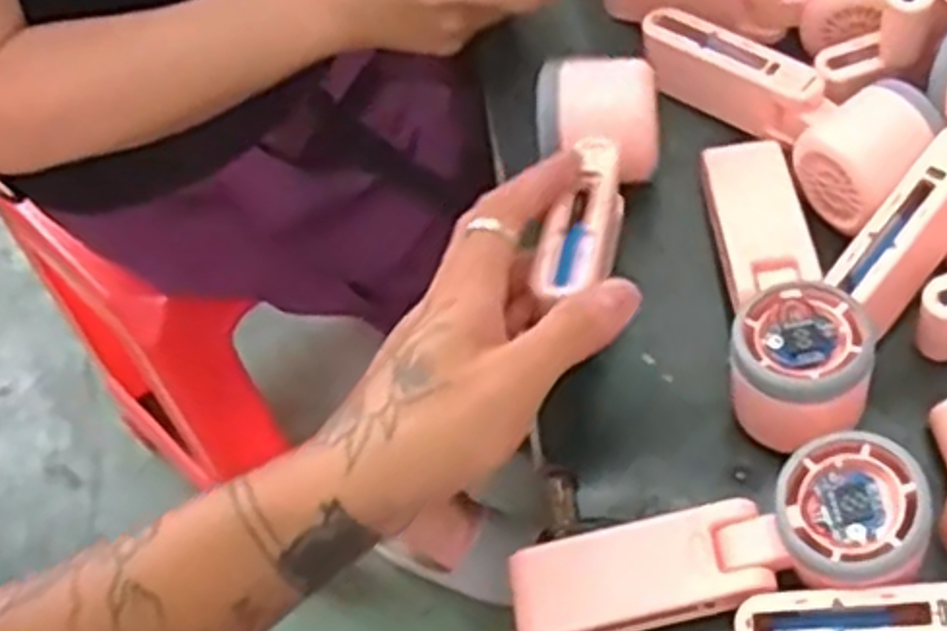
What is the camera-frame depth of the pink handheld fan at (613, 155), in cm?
49.9
